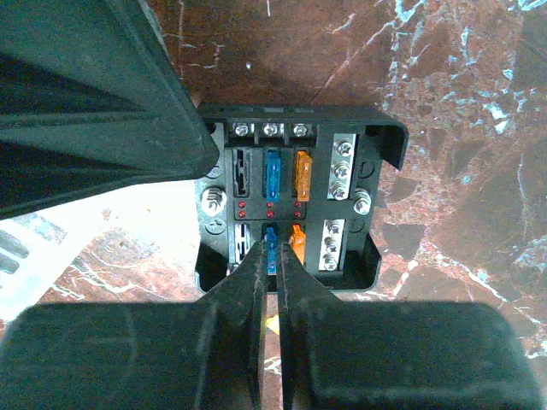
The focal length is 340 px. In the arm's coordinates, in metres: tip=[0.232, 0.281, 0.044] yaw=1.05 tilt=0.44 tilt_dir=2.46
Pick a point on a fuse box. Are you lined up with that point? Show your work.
Fuse box: at (386, 146)
Going straight down, the gripper lands at: (262, 240)
Gap right in the image ≈ 0.053 m
Gap up in the image ≈ 0.042 m
Image right, in the arm's axes = (cos(yaw), sin(yaw)) = (cos(1.05), sin(1.05)) = (0.498, 0.867)
Image up, in the arm's axes = (-sin(yaw), cos(yaw)) = (-0.867, 0.498)
Move = gap right × image right + gap up × image up = 0.053 × (0.498, 0.867) + 0.042 × (-0.867, 0.498) = (-0.010, 0.067) m
Goal = tip + move = (0.232, 0.281) + (-0.010, 0.067) = (0.222, 0.348) m
Distance to move = √((-0.010)² + 0.067²) = 0.068 m
Lined up (within 0.02 m)? 0.068 ≥ 0.02, so no
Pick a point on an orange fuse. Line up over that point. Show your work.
Orange fuse: at (298, 240)
Going straight down, the gripper lands at: (262, 240)
Gap right in the image ≈ 0.015 m
Gap up in the image ≈ 0.003 m
Image right, in the arm's axes = (cos(yaw), sin(yaw)) = (cos(1.05), sin(1.05)) = (0.498, 0.867)
Image up, in the arm's axes = (-sin(yaw), cos(yaw)) = (-0.867, 0.498)
Move = gap right × image right + gap up × image up = 0.015 × (0.498, 0.867) + 0.003 × (-0.867, 0.498) = (0.005, 0.014) m
Goal = tip + move = (0.232, 0.281) + (0.005, 0.014) = (0.237, 0.295) m
Distance to move = √(0.005² + 0.014²) = 0.015 m
Lined up before moving (within 0.02 m)? 0.015 < 0.02, so yes
